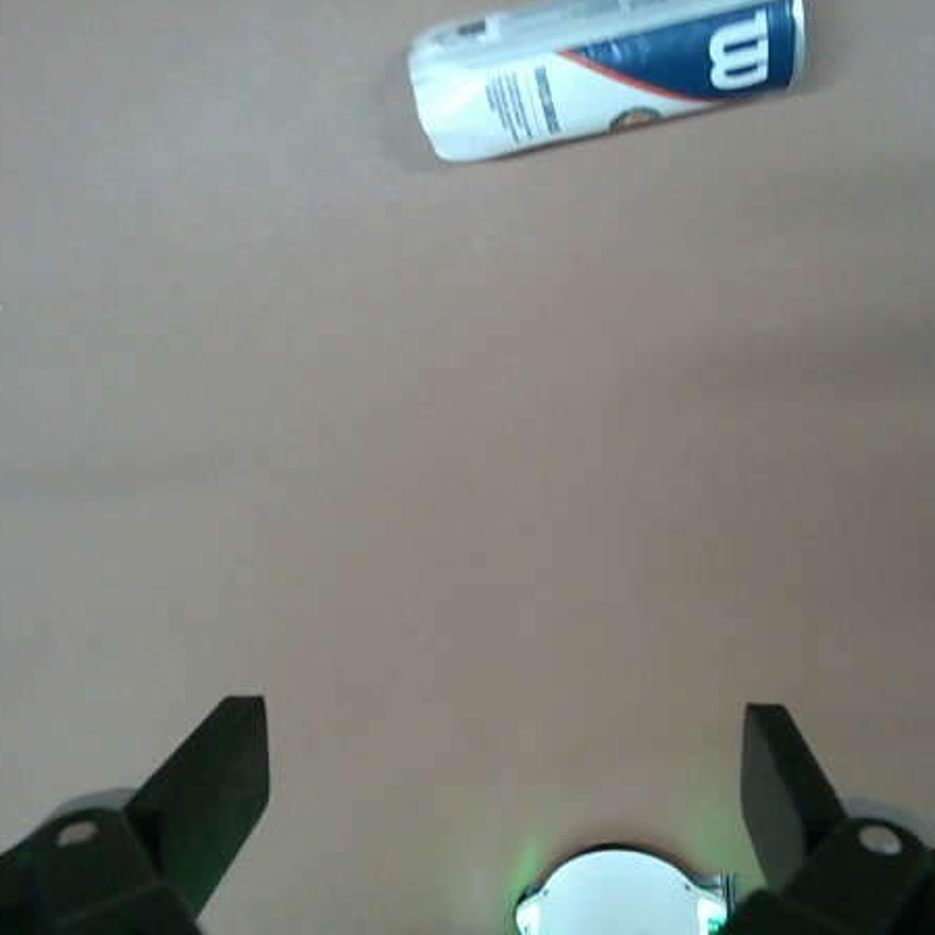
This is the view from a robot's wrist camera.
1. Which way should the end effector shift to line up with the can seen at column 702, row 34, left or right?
right
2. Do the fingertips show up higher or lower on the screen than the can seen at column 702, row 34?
lower
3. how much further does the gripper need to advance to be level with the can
0.28 m
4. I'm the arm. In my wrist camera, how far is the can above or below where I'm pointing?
up 0.25 m
